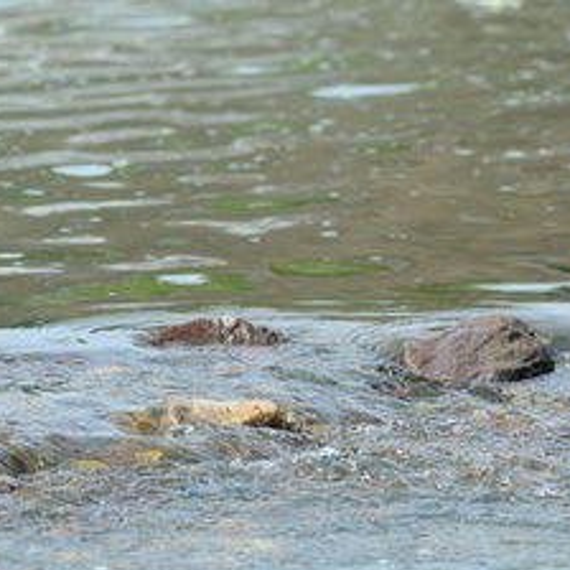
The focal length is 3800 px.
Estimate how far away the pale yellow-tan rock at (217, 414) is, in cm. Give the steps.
Edges: (163, 410), (286, 414)
True span ≈ 38.8 cm
Apparent span = √((286 - 163)² + (414 - 410)²) = 123 px
Distance = focal length × true span / apparent span = 3800 × 38.8 / 123 = 1198.7 cm
